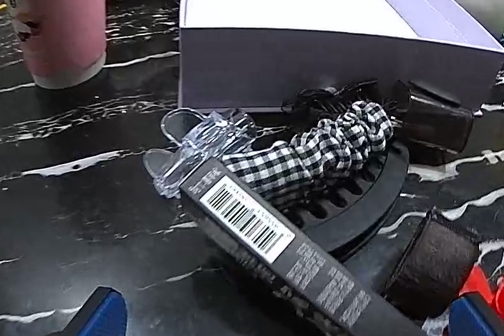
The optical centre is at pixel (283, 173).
**Express the location of the white barcode label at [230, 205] relative to the camera as a 3D vector in centimetres, with the axes being x right, y down, z forward.**
(-1.8, 0.9, 13.2)

